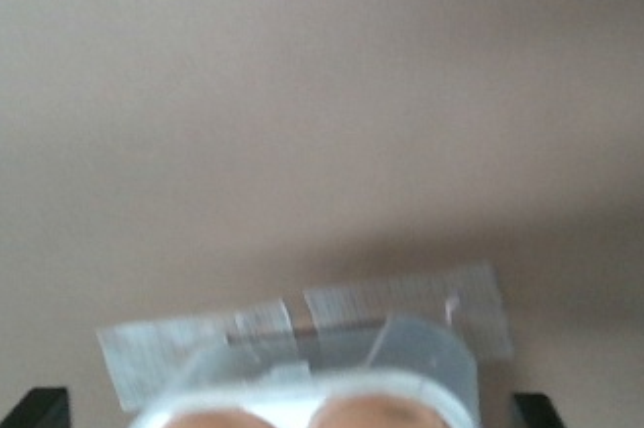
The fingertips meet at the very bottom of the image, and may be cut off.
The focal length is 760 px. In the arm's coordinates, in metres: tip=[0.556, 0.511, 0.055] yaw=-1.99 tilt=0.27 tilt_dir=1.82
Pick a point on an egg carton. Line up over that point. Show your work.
Egg carton: pixel (273, 377)
Spot straight below the gripper: (353, 279)
Error right in the image ≈ -0.017 m
Error up in the image ≈ -0.018 m
Image right, in the arm's axes = (cos(yaw), sin(yaw)) = (cos(-1.99), sin(-1.99)) = (-0.407, -0.913)
Image up, in the arm's axes = (-sin(yaw), cos(yaw)) = (0.913, -0.407)
Move = error right × image right + error up × image up = -0.017 × (-0.407, -0.913) + (-0.018) × (0.913, -0.407) = (-0.010, 0.023) m
Target = tip + move = (0.556, 0.511) + (-0.010, 0.023) = (0.546, 0.534) m
Length of the move = √((-0.010)² + 0.023²) = 0.025 m
Lined up before moving (within 0.02 m)? 0.025 ≥ 0.02, so no
